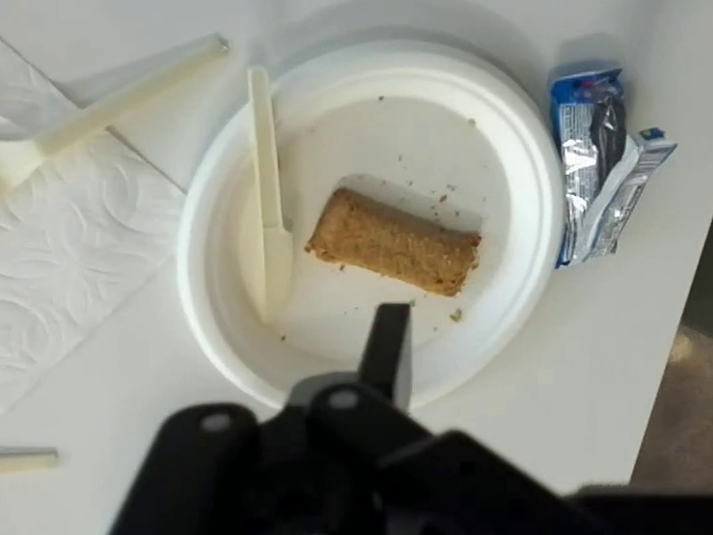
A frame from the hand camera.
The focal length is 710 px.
### How far into the scene is pixel (647, 77), counting from the camera? [m] Roughly is fine. Number only.
0.41

### distance camera pixel (174, 281)
[m] Roughly is fine. Number only.
0.38

### What is the distance between the camera and the crinkled blue-and-silver foil wrapper near (585, 158)? [m] Roughly is fine. Number only.
0.40

